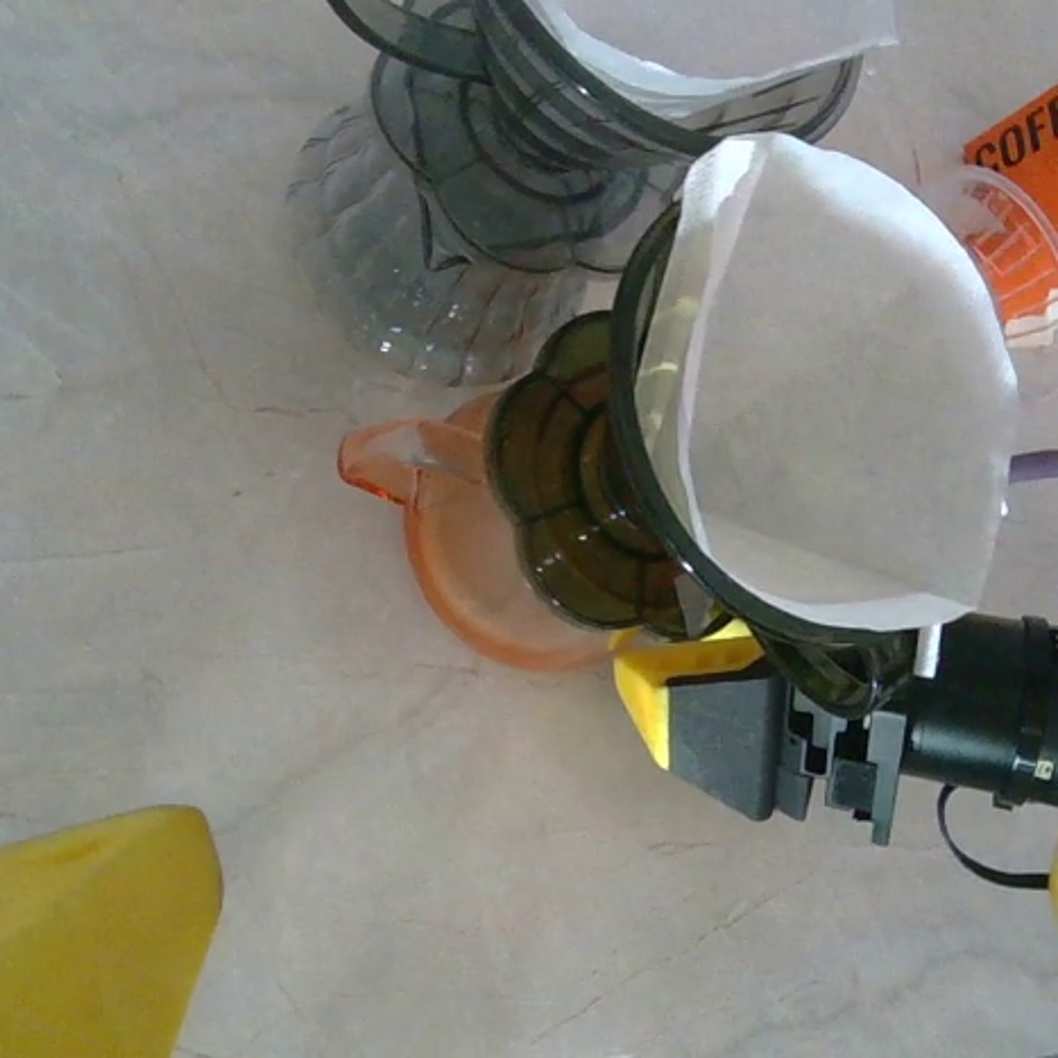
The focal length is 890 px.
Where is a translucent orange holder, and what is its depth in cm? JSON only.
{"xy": [449, 617], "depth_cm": 30.9}
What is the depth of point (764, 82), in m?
0.186
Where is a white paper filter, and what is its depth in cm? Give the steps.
Position in the image: (834, 402)
Edge pixels: (816, 148), (816, 637)
Apparent size = 637 - 148 = 489 px
Real size ≈ 10.1 cm
Distance from the camera = focal length * real size / apparent size = 890 * 10.1 / 489 = 18.4 cm
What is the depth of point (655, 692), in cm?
27.9
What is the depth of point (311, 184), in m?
0.288
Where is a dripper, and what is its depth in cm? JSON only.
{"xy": [574, 458], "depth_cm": 23.6}
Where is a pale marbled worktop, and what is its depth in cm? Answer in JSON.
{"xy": [121, 538], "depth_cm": 26.6}
